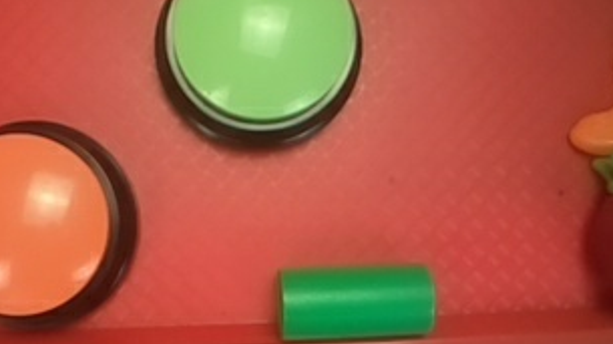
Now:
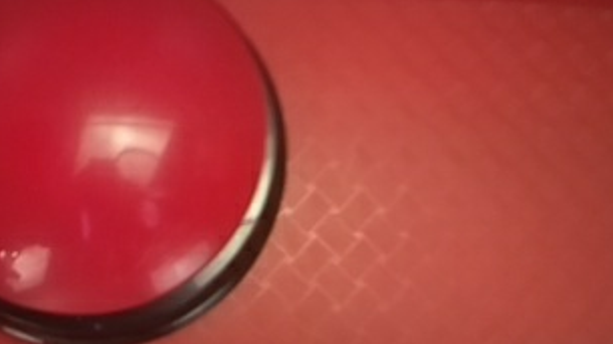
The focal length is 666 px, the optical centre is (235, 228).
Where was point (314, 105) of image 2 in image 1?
out of view
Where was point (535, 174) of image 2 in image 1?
out of view
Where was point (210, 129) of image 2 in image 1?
out of view
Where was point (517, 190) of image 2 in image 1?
out of view
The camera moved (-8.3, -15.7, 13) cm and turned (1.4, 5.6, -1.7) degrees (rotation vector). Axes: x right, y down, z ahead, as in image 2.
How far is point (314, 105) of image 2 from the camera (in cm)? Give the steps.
Same point in image 1: out of view, so can't triangulate
Estimated depth ≈ 16.4 cm
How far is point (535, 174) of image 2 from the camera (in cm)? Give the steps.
Same point in image 1: out of view, so can't triangulate
Estimated depth ≈ 16.9 cm
